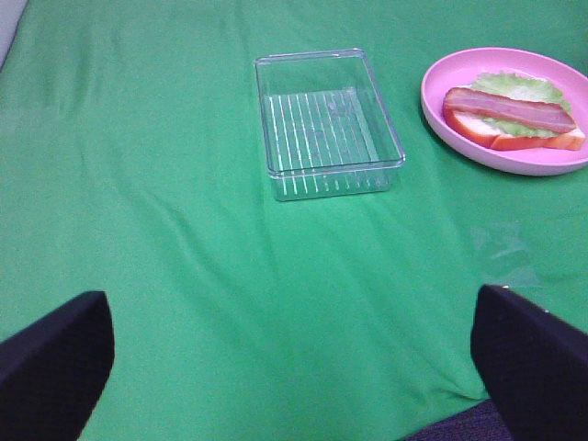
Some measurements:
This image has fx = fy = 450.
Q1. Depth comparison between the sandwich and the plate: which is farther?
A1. plate

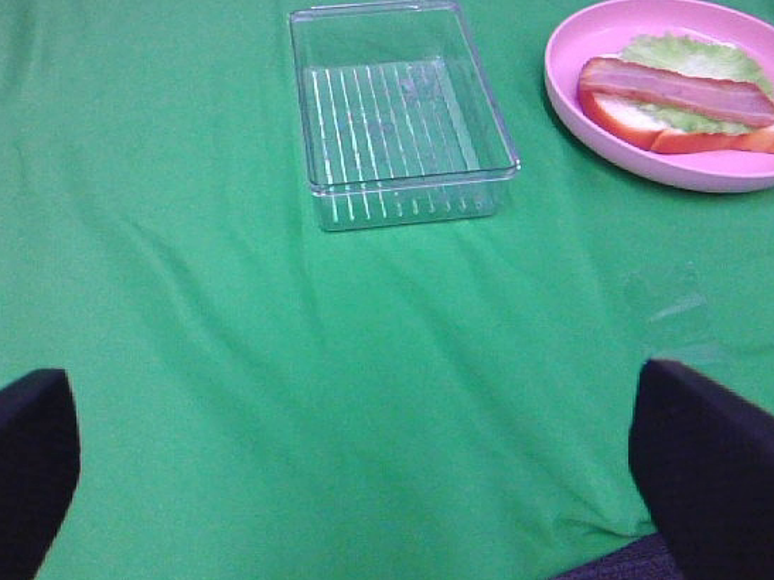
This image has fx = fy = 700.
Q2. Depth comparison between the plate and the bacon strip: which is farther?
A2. plate

